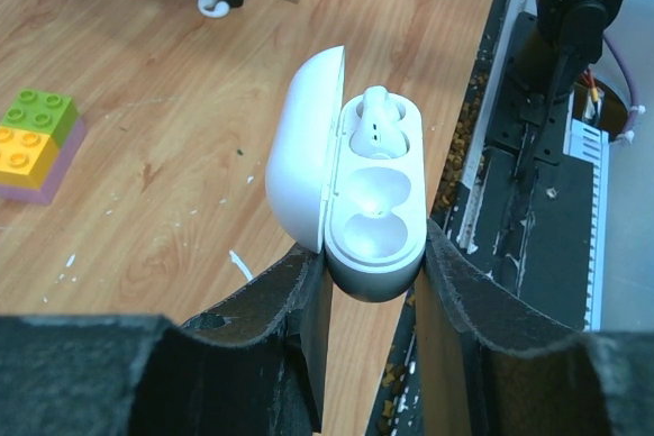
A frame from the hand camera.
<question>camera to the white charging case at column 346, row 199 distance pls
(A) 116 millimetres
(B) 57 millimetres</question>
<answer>(A) 116 millimetres</answer>
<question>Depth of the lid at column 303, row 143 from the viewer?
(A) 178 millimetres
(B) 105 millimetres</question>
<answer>(B) 105 millimetres</answer>
